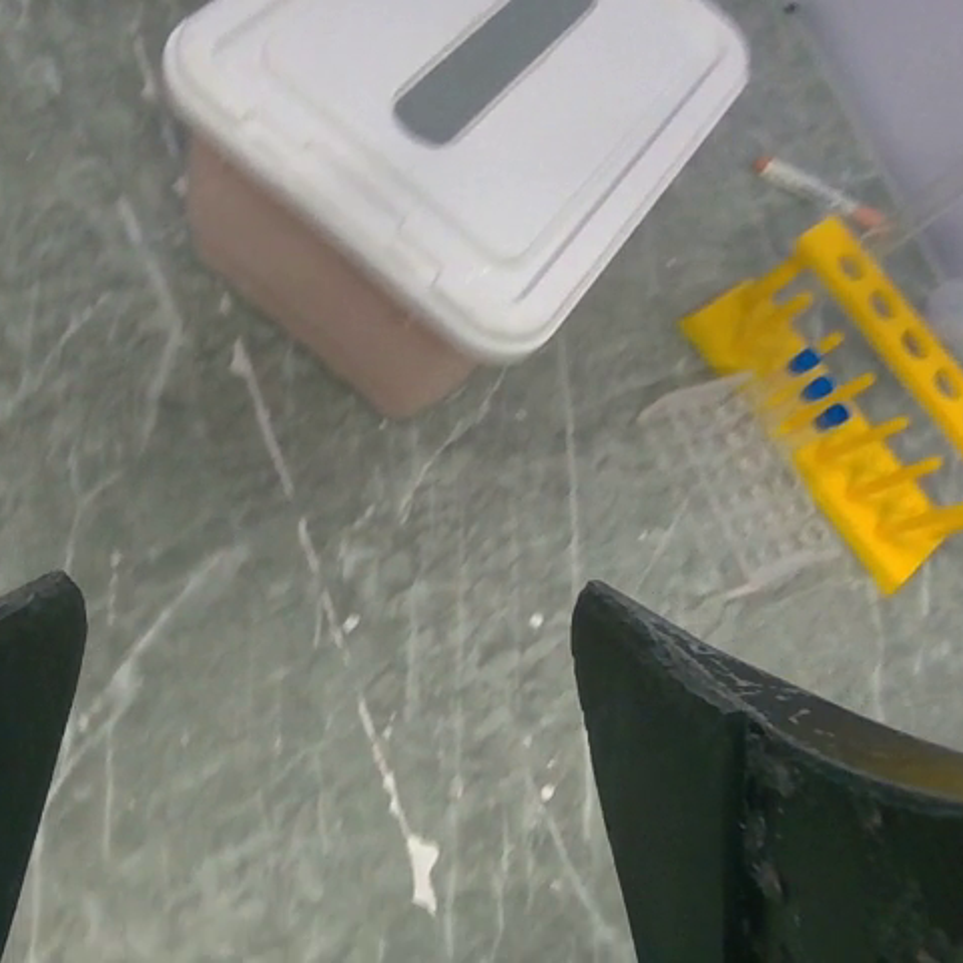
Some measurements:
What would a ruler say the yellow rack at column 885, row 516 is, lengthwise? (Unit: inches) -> I make the yellow rack at column 885, row 516 about 8.4 in.
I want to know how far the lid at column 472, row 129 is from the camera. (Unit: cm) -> 40.5 cm, roughly.
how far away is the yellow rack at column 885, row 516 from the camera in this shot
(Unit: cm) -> Estimated at 59.3 cm.
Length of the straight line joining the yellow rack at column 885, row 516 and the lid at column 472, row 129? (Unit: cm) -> Best guess: 40.9 cm.
